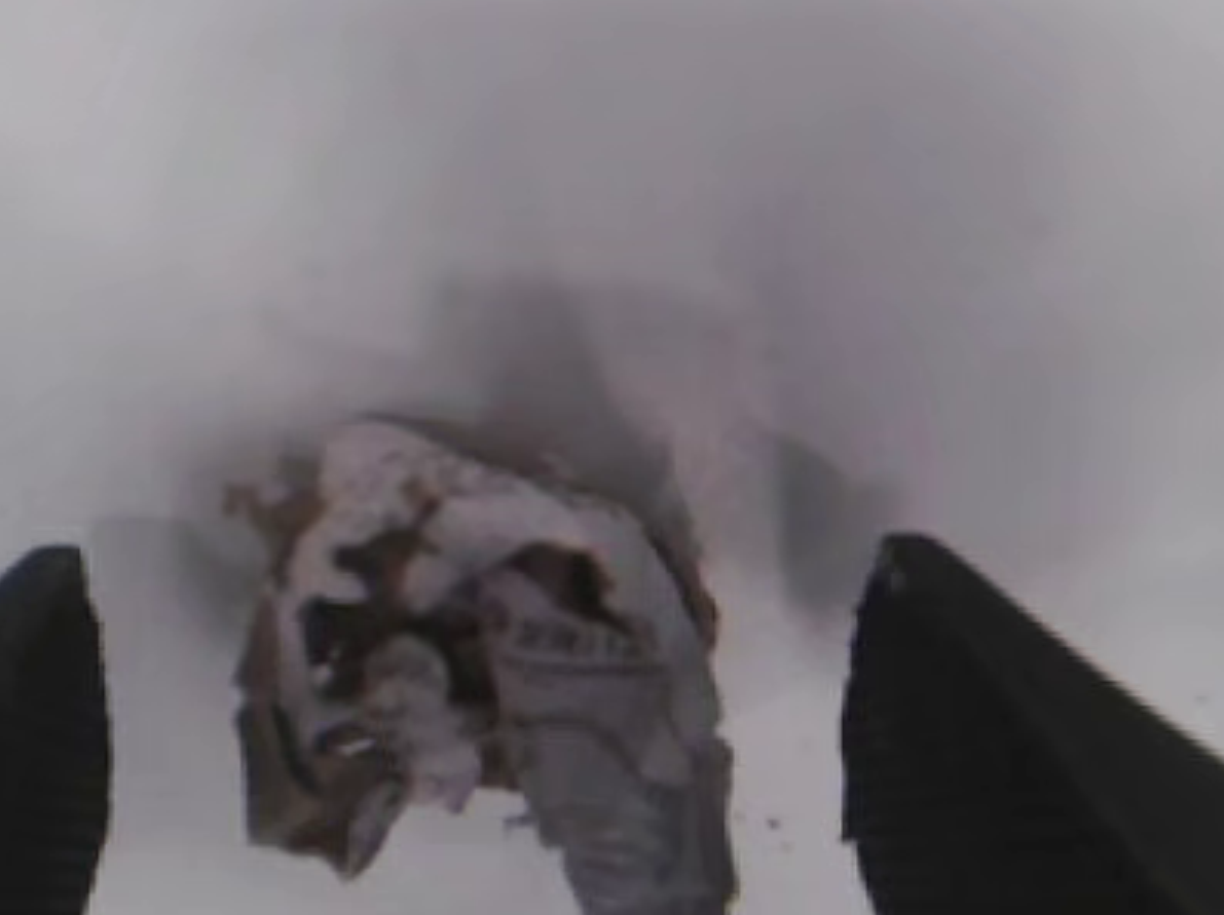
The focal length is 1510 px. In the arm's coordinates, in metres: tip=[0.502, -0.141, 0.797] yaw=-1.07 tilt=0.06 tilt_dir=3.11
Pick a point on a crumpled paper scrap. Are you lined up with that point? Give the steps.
Crumpled paper scrap: at (476, 710)
Going straight down, the gripper lands at: (466, 586)
Offset right in the image ≈ 0.001 m
Offset up in the image ≈ 0.000 m
Image right, in the arm's axes = (cos(yaw), sin(yaw)) = (cos(-1.07), sin(-1.07)) = (0.480, -0.877)
Image up, in the arm's axes = (-sin(yaw), cos(yaw)) = (0.877, 0.480)
Move = offset right × image right + offset up × image up = 0.001 × (0.480, -0.877) + 0.000 × (0.877, 0.480) = (0.000, -0.001) m
Goal = tip + move = (0.502, -0.141) + (0.000, -0.001) = (0.502, -0.142) m
Length of the move = √(0.000² + (-0.001)²) = 0.001 m
Lined up (within 0.02 m)? 0.001 < 0.02, so yes
